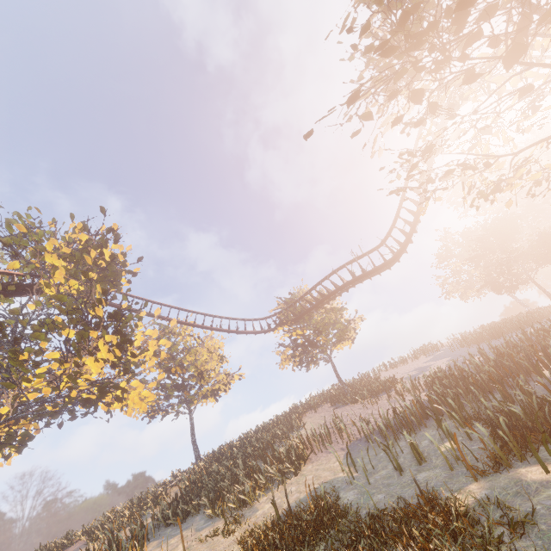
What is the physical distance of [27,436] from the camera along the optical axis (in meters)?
18.0

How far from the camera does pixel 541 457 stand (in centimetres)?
606

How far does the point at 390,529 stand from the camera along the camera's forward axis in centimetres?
564

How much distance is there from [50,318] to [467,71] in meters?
17.8

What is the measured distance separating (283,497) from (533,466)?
8.63 metres

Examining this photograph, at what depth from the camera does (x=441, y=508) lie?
233 inches

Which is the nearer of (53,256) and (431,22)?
(431,22)

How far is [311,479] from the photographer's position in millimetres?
11414

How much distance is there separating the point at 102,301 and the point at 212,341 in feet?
56.2

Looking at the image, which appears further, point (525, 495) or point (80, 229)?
point (80, 229)

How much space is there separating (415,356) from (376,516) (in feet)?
108

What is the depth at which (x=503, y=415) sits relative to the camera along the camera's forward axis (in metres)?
7.62

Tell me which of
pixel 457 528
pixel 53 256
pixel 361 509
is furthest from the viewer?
pixel 53 256

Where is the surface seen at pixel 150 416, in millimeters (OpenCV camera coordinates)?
(-12248, 13763, 26938)

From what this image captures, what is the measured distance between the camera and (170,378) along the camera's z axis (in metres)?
25.6

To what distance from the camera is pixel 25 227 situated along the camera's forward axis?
1523cm

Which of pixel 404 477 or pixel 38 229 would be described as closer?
pixel 404 477

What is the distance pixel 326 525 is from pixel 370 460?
4.25 metres

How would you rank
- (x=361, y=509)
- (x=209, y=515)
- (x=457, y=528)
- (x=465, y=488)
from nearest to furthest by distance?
1. (x=457, y=528)
2. (x=465, y=488)
3. (x=361, y=509)
4. (x=209, y=515)

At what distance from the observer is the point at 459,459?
24.8 feet

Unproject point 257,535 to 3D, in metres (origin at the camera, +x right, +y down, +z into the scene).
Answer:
(-0.52, 7.70, 8.14)

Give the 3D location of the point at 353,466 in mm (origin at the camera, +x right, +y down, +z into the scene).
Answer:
(3047, 7457, 10773)

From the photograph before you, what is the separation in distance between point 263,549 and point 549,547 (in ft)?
19.7
